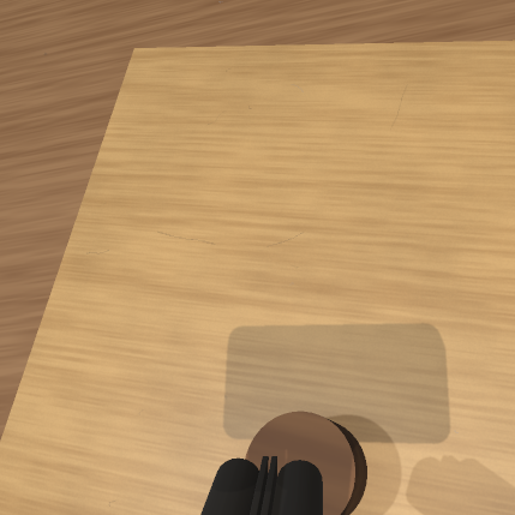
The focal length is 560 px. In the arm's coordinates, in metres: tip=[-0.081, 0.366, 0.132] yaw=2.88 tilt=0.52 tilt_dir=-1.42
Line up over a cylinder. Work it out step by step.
Cylinder: pixel (319, 450)
Where the gripper would land: (319, 485)
Error right in the image ≈ 0.000 m
Error up in the image ≈ 0.010 m
Image right, in the arm's axes = (cos(yaw), sin(yaw)) = (cos(2.88), sin(2.88)) = (-0.966, 0.259)
Image up, in the arm's axes = (-sin(yaw), cos(yaw)) = (-0.259, -0.966)
Move = error right × image right + error up × image up = 0.000 × (-0.966, 0.259) + 0.010 × (-0.259, -0.966) = (-0.003, -0.010) m
Goal = tip + move = (-0.081, 0.366) + (-0.003, -0.010) = (-0.084, 0.356) m
Length of the move = √((-0.003)² + (-0.010)²) = 0.010 m
Lined up already (within 0.02 m)? 0.010 < 0.02, so yes
